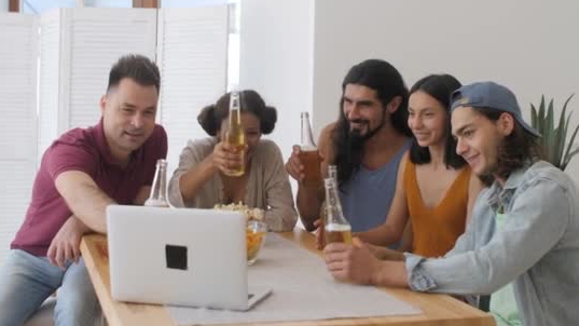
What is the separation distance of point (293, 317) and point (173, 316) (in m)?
0.21

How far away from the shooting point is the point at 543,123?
3.85 meters

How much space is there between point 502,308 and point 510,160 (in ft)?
1.25

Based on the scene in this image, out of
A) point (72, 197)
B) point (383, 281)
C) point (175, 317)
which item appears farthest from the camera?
point (72, 197)

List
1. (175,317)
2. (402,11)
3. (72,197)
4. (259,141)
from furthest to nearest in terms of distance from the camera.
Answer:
(402,11)
(259,141)
(72,197)
(175,317)

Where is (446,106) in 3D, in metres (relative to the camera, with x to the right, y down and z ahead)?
(0.49, -0.17, 2.44)

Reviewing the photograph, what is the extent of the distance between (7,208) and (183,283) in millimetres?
3342

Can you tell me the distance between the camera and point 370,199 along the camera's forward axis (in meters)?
2.78

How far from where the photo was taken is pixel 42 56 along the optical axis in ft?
14.9

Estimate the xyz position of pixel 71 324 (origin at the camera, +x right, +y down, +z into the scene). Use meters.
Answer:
(-0.59, 0.44, 2.16)

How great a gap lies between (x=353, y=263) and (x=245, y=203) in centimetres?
111

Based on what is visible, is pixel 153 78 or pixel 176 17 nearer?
pixel 153 78

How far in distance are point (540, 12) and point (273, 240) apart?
2.50m

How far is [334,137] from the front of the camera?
2.86m

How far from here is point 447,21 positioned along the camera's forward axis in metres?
4.09

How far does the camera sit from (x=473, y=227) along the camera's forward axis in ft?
6.67

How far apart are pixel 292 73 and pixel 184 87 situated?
0.62 m

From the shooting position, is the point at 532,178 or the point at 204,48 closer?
the point at 532,178

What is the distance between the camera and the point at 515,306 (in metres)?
1.93

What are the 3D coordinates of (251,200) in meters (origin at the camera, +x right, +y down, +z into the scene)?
(-0.13, 0.13, 2.76)

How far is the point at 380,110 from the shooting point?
2778 millimetres

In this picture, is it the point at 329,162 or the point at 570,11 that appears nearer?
the point at 329,162

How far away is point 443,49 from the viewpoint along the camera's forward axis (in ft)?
13.4
